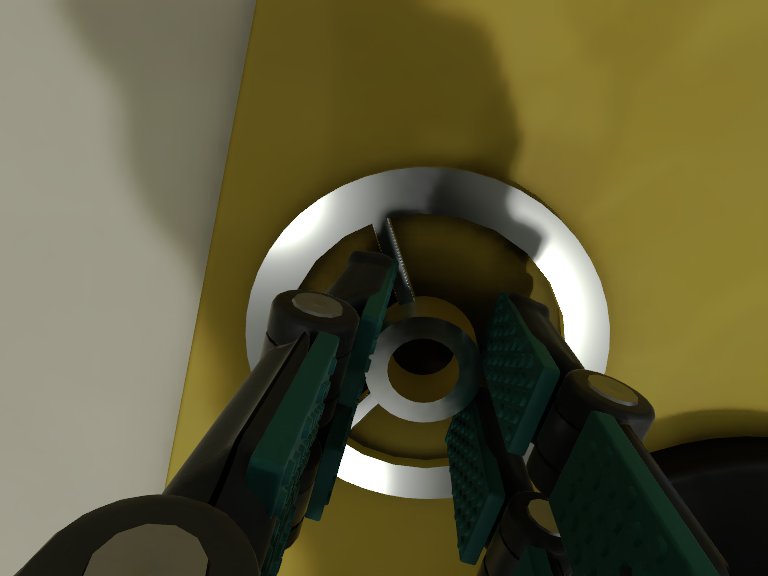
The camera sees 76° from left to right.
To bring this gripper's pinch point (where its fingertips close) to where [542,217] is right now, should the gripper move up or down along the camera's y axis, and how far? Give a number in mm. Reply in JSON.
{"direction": "up", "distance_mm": 43}

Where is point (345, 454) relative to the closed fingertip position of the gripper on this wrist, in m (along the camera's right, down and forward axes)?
(-0.022, 0.029, 0.032)

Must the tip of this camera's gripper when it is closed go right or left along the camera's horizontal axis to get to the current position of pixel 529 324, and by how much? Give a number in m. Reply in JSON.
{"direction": "right", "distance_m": 0.023}

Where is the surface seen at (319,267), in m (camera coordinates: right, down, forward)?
(-0.019, -0.006, 0.144)

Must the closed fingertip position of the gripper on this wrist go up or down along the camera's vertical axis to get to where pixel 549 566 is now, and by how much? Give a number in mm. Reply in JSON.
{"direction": "down", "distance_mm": 25}

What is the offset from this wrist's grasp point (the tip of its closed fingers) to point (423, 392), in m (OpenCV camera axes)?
(0.001, 0.005, 0.016)

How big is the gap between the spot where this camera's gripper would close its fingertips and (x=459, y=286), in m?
0.032

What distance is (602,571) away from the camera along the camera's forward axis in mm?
66

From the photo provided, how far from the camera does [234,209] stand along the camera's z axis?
0.140 meters

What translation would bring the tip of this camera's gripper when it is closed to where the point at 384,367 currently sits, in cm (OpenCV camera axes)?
(-1.0, -0.3, 0.8)

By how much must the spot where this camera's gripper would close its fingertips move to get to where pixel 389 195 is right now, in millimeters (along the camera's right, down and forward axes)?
(-9, -49, 5)

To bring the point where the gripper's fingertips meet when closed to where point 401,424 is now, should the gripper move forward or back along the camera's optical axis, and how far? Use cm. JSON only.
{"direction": "forward", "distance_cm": 3.3}

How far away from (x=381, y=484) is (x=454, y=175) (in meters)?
0.101

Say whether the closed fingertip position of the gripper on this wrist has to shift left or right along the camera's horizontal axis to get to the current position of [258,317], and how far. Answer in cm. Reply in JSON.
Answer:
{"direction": "left", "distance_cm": 4.7}

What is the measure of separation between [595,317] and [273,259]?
9.2cm

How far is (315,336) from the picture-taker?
81mm

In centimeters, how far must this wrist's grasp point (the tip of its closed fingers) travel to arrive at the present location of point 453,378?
1.6

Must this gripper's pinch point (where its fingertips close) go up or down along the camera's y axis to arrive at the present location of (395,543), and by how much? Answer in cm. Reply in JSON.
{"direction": "down", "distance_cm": 6.6}

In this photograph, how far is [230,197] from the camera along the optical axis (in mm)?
139

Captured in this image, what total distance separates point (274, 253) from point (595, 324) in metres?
0.092
